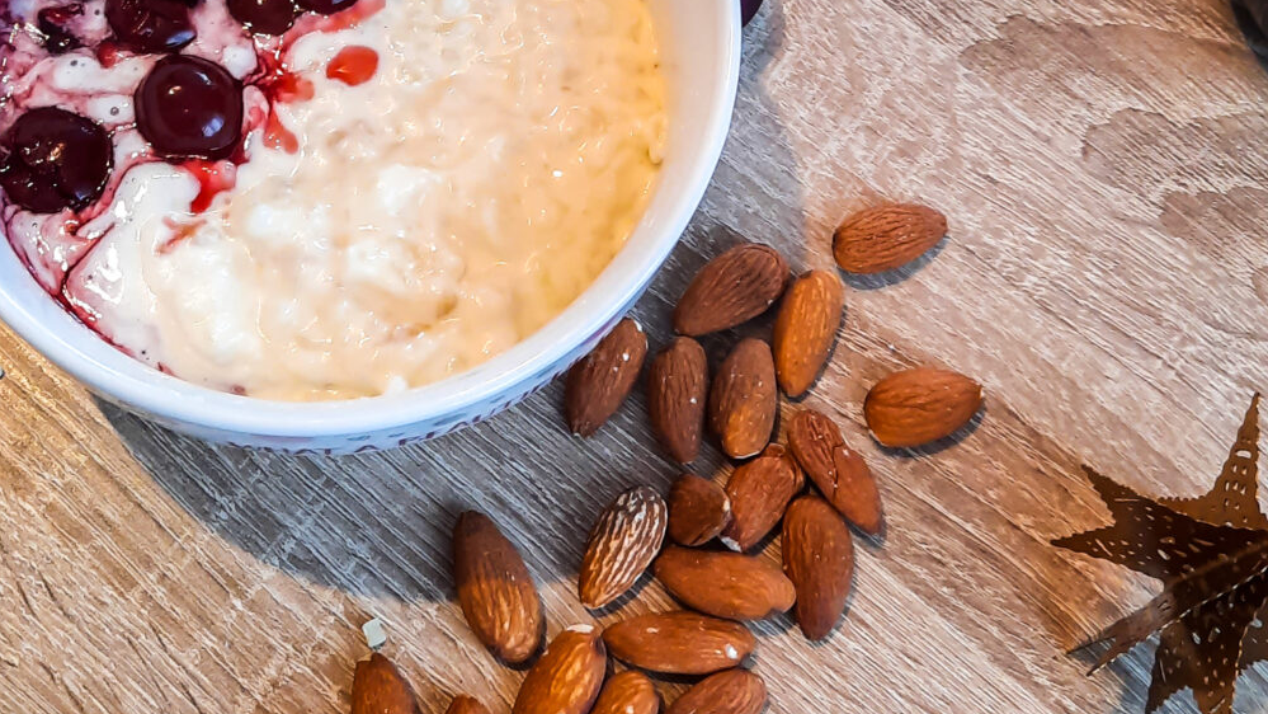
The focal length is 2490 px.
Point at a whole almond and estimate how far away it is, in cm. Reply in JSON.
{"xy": [496, 590], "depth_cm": 43.7}
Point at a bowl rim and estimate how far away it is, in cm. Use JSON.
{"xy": [239, 407], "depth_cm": 38.2}
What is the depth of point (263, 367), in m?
0.406
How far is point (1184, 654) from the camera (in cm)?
43.5
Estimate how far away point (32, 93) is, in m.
0.424
